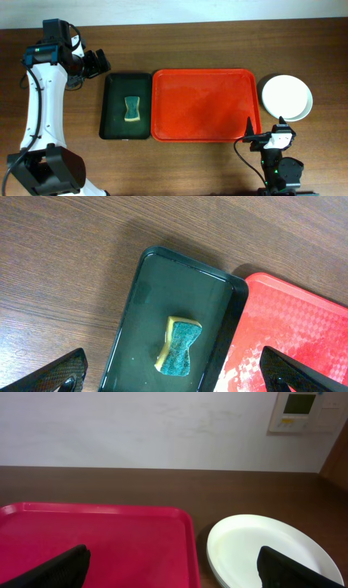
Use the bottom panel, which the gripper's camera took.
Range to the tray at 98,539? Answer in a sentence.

The tray at 98,539 has a depth from the camera of 32.0 cm.

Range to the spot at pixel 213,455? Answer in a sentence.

The spot at pixel 213,455 has a depth from the camera of 61.9 cm.

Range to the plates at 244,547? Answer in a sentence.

The plates at 244,547 has a depth from the camera of 30.7 cm.

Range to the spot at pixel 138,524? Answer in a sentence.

The spot at pixel 138,524 has a depth from the camera of 35.9 cm.

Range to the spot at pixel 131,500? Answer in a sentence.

The spot at pixel 131,500 has a depth from the camera of 44.2 cm.

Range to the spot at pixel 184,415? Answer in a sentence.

The spot at pixel 184,415 has a depth from the camera of 54.9 cm.

